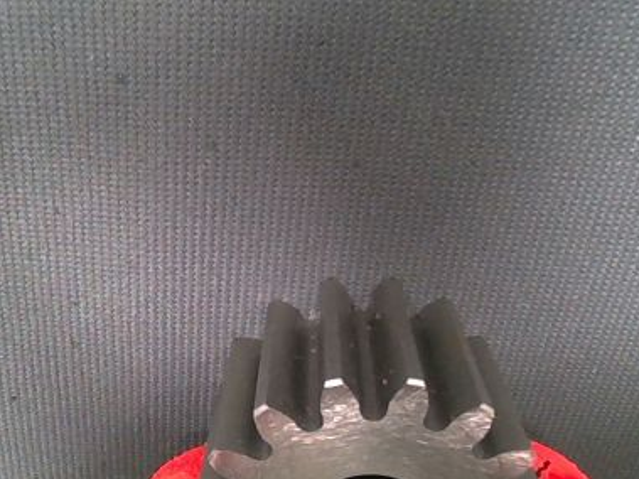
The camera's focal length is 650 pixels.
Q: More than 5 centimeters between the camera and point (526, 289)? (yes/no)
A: yes
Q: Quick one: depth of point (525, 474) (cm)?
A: Depth: 7.9 centimeters.
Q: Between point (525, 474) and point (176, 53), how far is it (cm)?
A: I'd say 6.6 centimeters.
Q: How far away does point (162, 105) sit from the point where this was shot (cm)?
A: Approximately 7.9 centimeters.
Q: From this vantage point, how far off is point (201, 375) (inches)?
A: I'd say 3.7 inches.
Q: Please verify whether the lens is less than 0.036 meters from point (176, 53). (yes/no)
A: no
